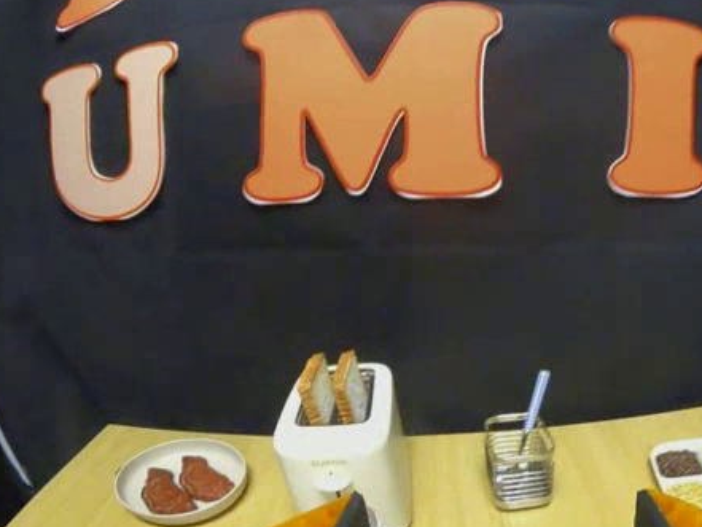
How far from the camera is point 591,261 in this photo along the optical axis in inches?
24.98

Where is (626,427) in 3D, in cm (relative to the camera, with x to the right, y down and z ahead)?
(38.9, 27.8, 64.6)

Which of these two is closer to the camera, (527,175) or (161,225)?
(527,175)

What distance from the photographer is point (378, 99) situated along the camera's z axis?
0.654 meters

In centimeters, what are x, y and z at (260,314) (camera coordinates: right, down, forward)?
(-13.7, 8.4, 76.8)

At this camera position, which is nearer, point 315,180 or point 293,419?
point 293,419

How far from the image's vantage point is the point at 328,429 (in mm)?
488

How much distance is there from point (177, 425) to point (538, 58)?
88.9 centimetres

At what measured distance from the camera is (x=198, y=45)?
71.4 cm

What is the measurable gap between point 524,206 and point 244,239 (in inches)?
15.47

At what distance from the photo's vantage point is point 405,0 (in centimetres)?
62.7

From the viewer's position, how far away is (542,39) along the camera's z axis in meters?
0.592

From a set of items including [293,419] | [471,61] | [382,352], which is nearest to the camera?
[293,419]

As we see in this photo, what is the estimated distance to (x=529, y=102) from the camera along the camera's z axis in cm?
61.0

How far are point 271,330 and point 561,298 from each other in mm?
420

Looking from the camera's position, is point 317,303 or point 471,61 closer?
point 471,61

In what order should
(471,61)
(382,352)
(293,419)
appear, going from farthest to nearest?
(382,352)
(471,61)
(293,419)

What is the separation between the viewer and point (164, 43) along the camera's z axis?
728mm

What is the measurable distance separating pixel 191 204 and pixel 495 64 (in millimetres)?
483

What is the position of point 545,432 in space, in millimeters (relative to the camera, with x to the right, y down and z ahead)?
(220, 230, 554)

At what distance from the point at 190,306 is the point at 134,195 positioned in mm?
223

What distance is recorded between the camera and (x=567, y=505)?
0.501 metres

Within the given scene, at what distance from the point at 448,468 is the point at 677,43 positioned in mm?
736
